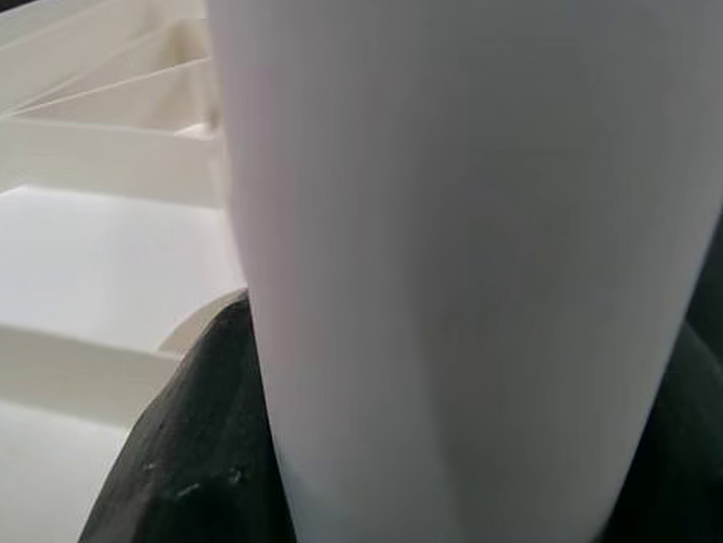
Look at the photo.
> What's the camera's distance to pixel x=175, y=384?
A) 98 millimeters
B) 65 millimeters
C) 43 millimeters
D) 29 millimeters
B
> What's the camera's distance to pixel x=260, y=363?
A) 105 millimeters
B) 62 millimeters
B
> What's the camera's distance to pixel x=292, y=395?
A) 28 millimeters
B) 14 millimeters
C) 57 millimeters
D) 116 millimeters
C
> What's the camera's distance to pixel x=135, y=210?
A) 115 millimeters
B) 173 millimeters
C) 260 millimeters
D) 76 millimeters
C
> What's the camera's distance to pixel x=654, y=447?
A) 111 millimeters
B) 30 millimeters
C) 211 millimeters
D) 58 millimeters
D
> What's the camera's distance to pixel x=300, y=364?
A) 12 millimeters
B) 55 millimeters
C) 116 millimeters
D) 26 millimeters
B
